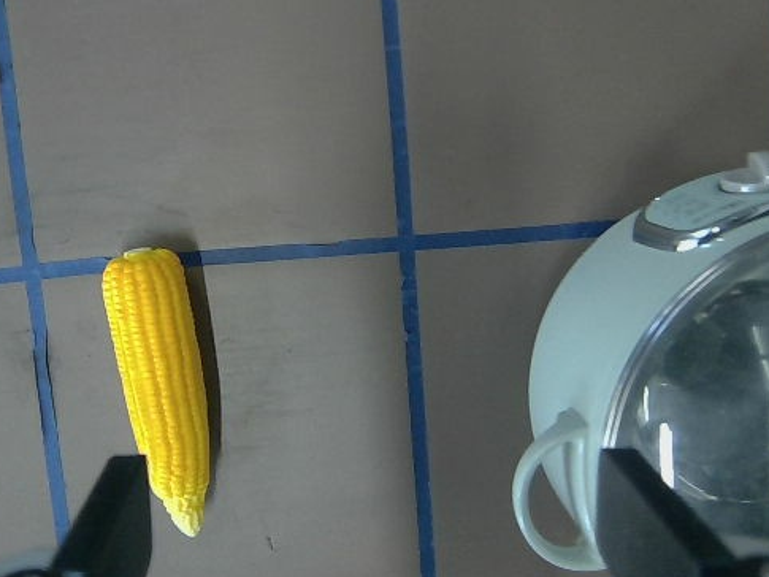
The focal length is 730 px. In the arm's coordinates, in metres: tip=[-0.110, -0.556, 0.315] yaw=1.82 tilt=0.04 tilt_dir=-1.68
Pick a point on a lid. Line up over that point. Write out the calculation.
Lid: pixel (712, 401)
Going straight down, the gripper lands at: (350, 253)
Offset right in the image: about 0.201 m
Offset up in the image: about -0.076 m
Image right, in the arm's axes = (cos(yaw), sin(yaw)) = (cos(1.82), sin(1.82)) = (-0.247, 0.969)
Image up, in the arm's axes = (-sin(yaw), cos(yaw)) = (-0.969, -0.247)
Move = offset right * image right + offset up * image up = 0.201 * (-0.247, 0.969) + (-0.076) * (-0.969, -0.247) = (0.024, 0.214) m
Target = tip + move = (-0.110, -0.556) + (0.024, 0.214) = (-0.086, -0.342) m
Length of the move = sqrt(0.024^2 + 0.214^2) = 0.215 m
Lined up to begin with (within 0.02 m)? 0.215 >= 0.02, so no
